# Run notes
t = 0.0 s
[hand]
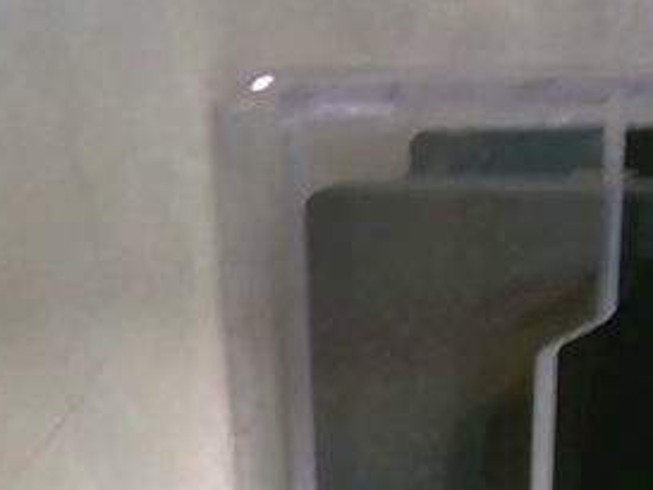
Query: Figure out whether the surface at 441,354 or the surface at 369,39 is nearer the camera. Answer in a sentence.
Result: That would be the surface at 441,354.
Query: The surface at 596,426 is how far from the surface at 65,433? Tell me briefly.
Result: 0.062 m
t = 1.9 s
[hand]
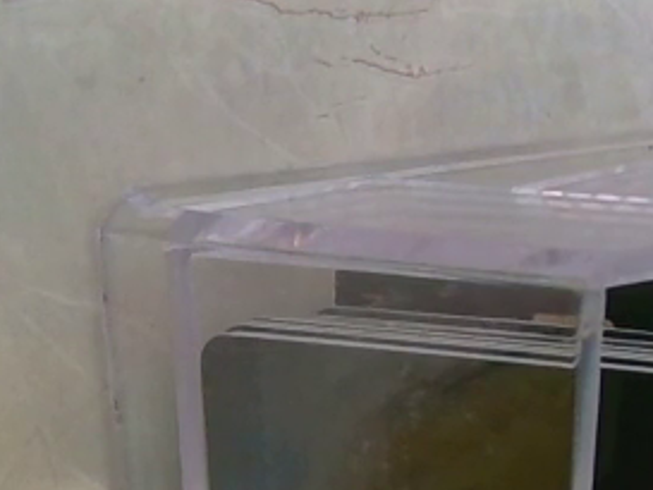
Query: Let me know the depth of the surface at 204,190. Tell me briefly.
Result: Somewhere near 0.100 m.
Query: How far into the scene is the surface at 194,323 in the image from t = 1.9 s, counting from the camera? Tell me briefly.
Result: 0.098 m, roughly.
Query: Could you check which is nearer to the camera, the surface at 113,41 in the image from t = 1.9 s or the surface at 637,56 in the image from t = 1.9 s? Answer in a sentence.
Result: That would be the surface at 113,41 in the image from t = 1.9 s.
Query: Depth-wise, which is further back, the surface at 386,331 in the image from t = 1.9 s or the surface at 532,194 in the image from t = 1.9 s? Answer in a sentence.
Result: The more distant is the surface at 532,194 in the image from t = 1.9 s.
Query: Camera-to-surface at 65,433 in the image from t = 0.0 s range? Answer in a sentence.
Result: Its depth is about 0.112 m.
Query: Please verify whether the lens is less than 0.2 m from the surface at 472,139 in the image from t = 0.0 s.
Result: yes
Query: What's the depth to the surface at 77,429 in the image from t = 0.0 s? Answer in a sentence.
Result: I'd say 0.113 m.
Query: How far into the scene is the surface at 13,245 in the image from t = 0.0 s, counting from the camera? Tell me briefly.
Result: Depth: 0.106 m.
